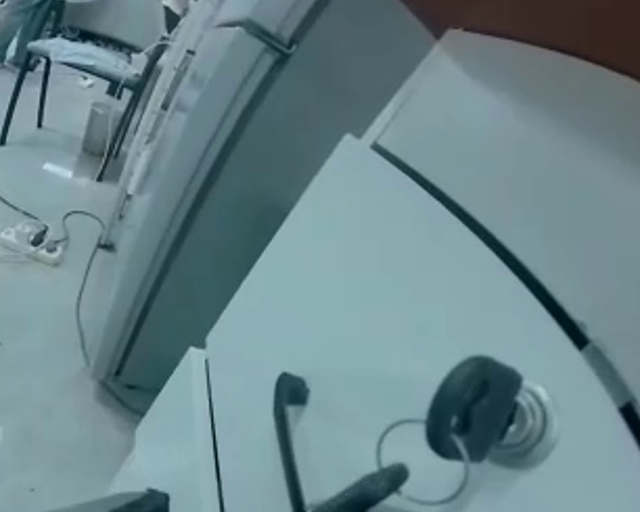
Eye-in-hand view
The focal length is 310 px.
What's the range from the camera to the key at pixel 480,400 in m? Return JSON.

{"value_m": 0.070}

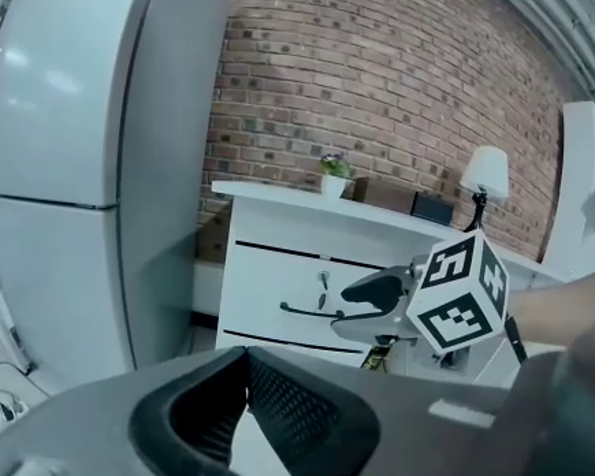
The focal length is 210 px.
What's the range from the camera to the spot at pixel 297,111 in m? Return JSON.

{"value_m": 0.785}

